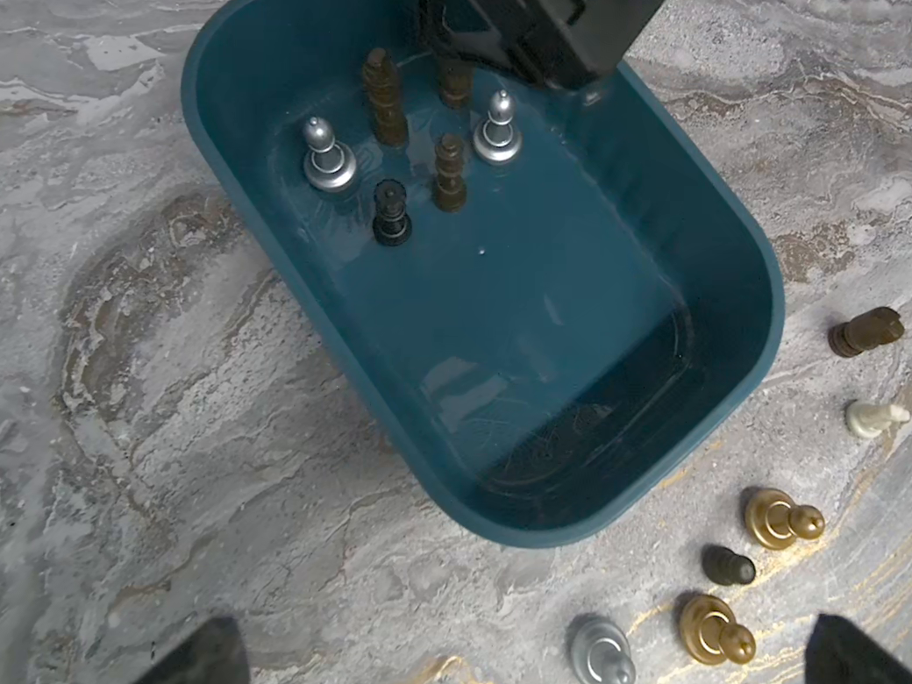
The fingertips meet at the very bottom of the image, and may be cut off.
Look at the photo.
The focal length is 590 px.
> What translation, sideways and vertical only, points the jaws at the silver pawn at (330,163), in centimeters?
9.4 left and 2.5 up
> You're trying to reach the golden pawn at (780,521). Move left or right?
right
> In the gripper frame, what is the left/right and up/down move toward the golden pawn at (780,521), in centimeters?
10.9 right and 10.2 down
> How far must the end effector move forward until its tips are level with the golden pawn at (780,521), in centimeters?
13.1
